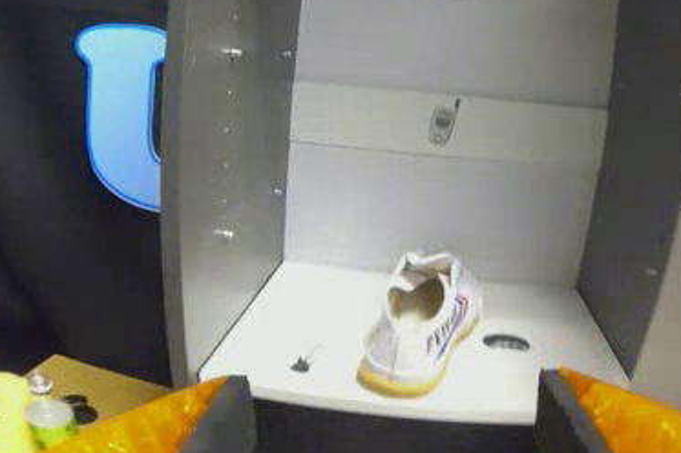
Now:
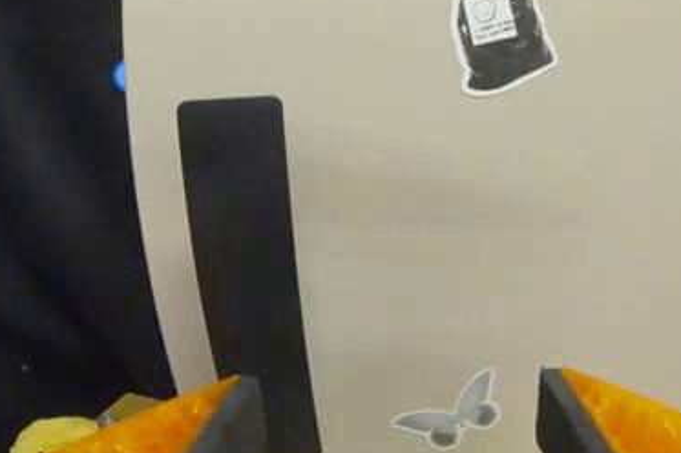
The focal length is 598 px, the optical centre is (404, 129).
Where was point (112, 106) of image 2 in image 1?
[72, 72]
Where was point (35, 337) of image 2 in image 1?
out of view
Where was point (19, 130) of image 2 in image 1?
out of view
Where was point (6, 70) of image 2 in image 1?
out of view
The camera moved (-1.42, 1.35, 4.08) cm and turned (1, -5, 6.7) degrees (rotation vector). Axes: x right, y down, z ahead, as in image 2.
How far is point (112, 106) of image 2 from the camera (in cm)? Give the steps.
In image 1: (72, 72)
Lens distortion: too large to triangulate
Depth by eye ≈ 79.5 cm
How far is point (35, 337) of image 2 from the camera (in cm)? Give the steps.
In image 1: out of view, so can't triangulate
Depth by eye ≈ 80.6 cm
